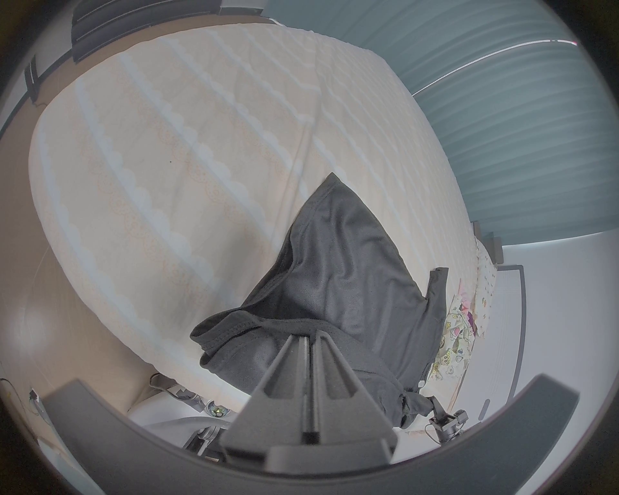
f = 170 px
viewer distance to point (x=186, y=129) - 13.1 centimeters
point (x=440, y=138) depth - 97.1 centimeters
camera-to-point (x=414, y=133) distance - 48.8 centimeters
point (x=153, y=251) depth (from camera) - 11.3 centimeters
